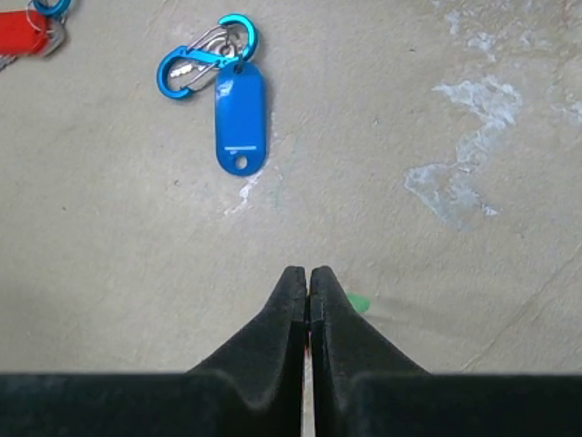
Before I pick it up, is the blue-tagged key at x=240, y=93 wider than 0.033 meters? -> No
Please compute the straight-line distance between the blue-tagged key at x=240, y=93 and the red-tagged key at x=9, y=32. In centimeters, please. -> 13.3
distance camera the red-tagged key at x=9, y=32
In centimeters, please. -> 27.0
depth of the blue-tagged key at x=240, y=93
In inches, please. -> 9.2
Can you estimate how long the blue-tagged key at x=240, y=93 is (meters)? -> 0.048
